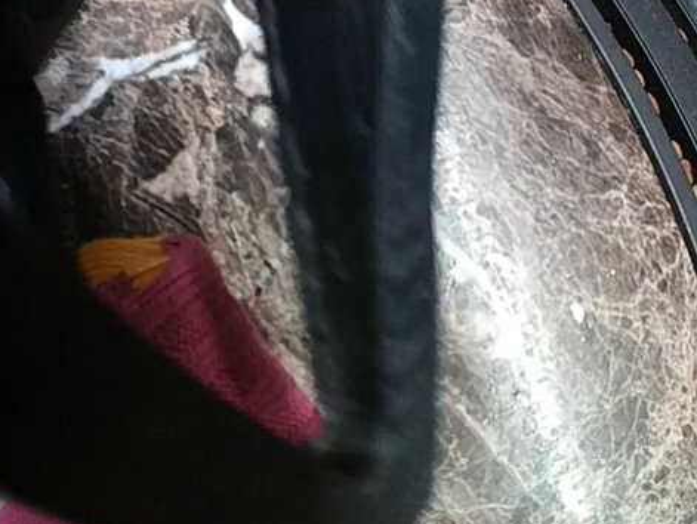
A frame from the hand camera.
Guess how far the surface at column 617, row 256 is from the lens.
123 mm.
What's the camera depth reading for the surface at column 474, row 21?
131 mm, roughly.
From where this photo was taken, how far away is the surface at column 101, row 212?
Around 121 mm.
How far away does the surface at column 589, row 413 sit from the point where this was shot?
It's about 117 mm away.
